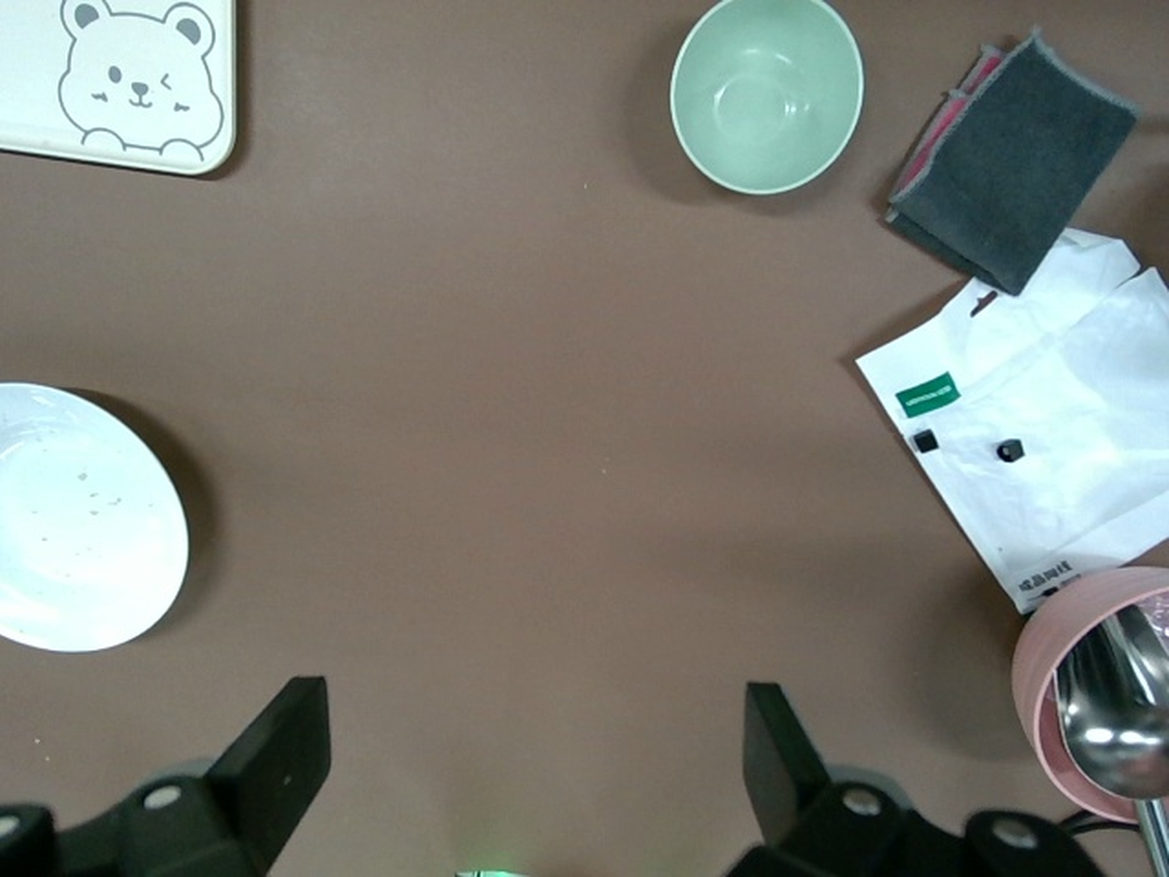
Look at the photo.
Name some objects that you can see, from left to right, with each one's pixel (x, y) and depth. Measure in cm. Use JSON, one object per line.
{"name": "white plate", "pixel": [94, 545], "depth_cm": 57.7}
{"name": "white bear tray", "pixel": [150, 84], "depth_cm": 49.3}
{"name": "green bowl", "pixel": [766, 95], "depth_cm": 47.8}
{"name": "small black cube", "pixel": [925, 441], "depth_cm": 54.0}
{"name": "dark gray cloth", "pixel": [998, 189], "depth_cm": 48.1}
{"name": "white plastic bag", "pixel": [1040, 417], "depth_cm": 53.3}
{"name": "pink bowl", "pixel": [1085, 602], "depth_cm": 51.1}
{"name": "metal ladle", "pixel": [1113, 687], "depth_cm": 53.5}

